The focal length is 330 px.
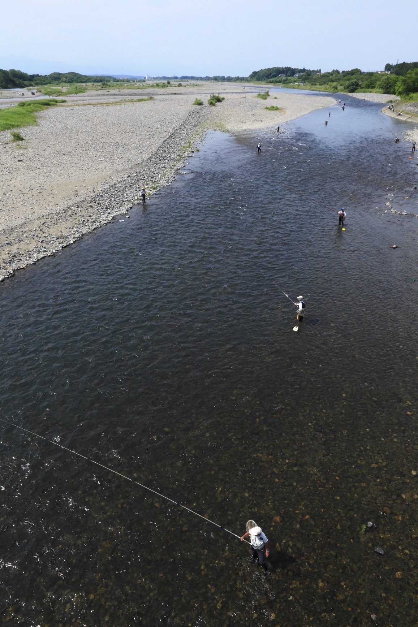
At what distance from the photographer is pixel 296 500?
1471 cm

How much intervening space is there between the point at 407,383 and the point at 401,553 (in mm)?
10352

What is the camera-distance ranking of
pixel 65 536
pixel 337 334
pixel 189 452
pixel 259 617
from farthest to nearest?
1. pixel 337 334
2. pixel 189 452
3. pixel 65 536
4. pixel 259 617

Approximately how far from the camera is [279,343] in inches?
928

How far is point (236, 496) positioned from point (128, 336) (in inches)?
532

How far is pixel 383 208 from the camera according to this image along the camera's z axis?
1788 inches

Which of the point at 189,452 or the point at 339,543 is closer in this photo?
the point at 339,543

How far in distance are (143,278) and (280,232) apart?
1861cm

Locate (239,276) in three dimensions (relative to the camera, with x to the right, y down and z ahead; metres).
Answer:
(2.89, -3.52, 31.06)

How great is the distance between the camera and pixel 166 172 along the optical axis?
60.1 meters

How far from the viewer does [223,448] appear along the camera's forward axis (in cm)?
1695

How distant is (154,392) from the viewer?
20.1m

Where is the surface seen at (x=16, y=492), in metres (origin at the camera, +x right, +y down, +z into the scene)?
(-9.00, 8.34, 15.24)

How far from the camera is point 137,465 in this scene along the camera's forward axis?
638 inches

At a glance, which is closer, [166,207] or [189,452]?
[189,452]

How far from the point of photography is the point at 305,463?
1617cm

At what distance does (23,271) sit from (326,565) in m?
32.0

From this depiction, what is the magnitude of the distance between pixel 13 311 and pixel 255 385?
65.8 ft

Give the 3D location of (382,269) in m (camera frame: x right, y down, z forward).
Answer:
(16.93, -4.26, 31.97)

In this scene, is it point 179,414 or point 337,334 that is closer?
point 179,414

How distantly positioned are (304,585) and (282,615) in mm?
1282

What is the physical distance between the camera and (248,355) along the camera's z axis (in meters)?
22.6

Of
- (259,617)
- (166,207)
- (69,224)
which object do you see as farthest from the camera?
(166,207)
